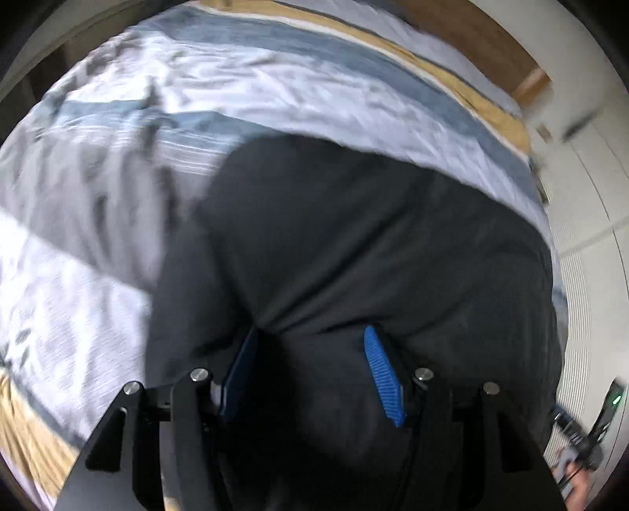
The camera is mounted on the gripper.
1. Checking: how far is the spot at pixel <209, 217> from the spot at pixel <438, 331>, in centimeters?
Estimated: 15.0cm.
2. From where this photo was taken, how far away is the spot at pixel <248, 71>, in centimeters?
Around 33.5cm.
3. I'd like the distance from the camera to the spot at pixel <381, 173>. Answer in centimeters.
About 15.9cm from the camera.
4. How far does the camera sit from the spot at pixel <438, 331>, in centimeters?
12.4cm, roughly.
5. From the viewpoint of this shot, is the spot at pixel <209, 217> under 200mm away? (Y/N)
Y
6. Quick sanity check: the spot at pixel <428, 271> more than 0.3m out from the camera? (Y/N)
N
